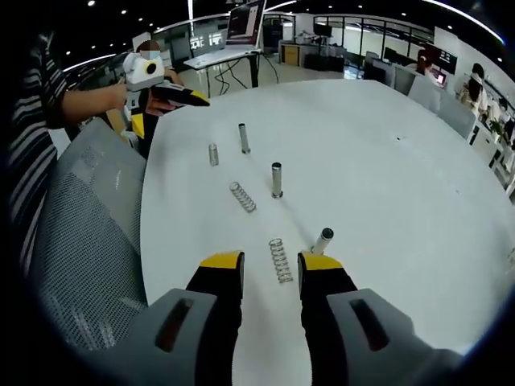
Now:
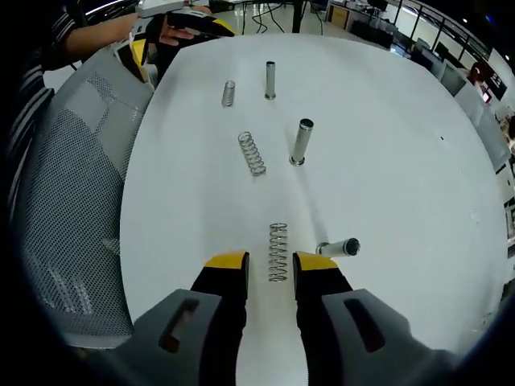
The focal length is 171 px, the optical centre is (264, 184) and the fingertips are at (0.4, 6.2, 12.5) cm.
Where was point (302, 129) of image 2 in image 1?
[275, 170]
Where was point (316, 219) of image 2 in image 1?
[304, 233]
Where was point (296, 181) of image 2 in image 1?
[281, 209]
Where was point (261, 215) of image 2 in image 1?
[259, 239]
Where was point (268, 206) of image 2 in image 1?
[263, 232]
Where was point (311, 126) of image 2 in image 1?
[280, 166]
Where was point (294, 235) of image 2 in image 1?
[289, 249]
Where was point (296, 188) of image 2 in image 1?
[283, 215]
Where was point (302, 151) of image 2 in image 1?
[279, 186]
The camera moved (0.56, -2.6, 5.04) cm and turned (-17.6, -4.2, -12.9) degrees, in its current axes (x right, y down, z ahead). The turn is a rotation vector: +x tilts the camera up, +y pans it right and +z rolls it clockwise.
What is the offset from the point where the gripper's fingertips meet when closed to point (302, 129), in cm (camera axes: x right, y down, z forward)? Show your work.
In image 1: (275, 170)
Lens distortion: too large to triangulate
Estimated depth ≈ 14.0 cm
Right of the camera ≈ 3.3 cm
Down from the camera ≈ -4.7 cm
Offset = (right, down, depth) − fingertips = (3.3, -4.7, 14.0) − (0.4, 6.2, 12.5) = (2.9, -10.9, 1.5) cm
Between the fingers? no
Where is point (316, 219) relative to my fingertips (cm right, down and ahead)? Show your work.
In image 1: (304, 233)
Lens distortion: small
Corrected for the turn = (304, 233) rotated by (17.6, 4.2, 12.9) degrees = (309, 189)
Shift in y = 189 − 219 = -30 px
Pixels from centre = 189 − 184 = 5 px
Depth = (focal length × move down − pixels from centre × move ahead) / shift = (171 × (-2.6) − 5 × 5.04) / (-30) = (-444.6 − 25.2) / (-30) = -469.8 / (-30) = 15.7 cm
Right of the camera ≈ 5.0 cm
Down from the camera ≈ 3.3 cm
Offset = (right, down, depth) − fingertips = (5.0, 3.3, 15.7) − (0.4, 6.2, 12.5) = (4.6, -2.9, 3.2) cm
Between the fingers? no
